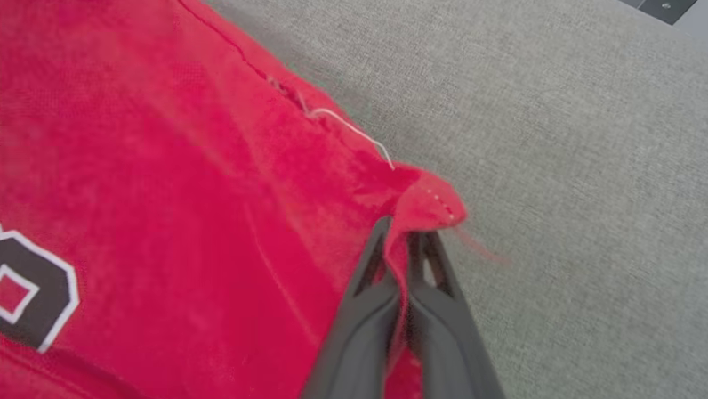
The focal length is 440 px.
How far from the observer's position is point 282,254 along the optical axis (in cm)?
17.8

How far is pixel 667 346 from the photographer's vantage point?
18.7 centimetres

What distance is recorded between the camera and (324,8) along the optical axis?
0.236 metres

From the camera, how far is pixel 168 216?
7.42 inches

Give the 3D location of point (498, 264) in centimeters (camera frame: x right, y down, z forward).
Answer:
(6.5, 3.0, 19.7)

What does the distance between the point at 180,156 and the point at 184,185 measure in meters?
0.014

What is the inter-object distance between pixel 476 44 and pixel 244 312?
0.588ft

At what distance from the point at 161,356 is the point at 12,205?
9.0 centimetres

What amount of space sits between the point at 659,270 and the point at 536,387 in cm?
8.3

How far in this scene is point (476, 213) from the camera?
204mm

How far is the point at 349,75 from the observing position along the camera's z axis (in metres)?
0.223

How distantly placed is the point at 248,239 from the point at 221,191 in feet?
0.078

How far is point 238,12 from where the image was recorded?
9.09 inches

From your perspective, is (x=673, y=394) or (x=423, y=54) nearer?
(x=673, y=394)

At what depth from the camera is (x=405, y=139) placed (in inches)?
8.43

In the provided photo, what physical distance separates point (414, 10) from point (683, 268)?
0.192 m

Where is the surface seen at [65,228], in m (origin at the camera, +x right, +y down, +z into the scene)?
(-0.115, 0.011, 0.188)

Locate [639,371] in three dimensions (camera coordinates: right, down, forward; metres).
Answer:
(0.123, 0.075, 0.184)

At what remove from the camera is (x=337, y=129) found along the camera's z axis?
18.4 cm
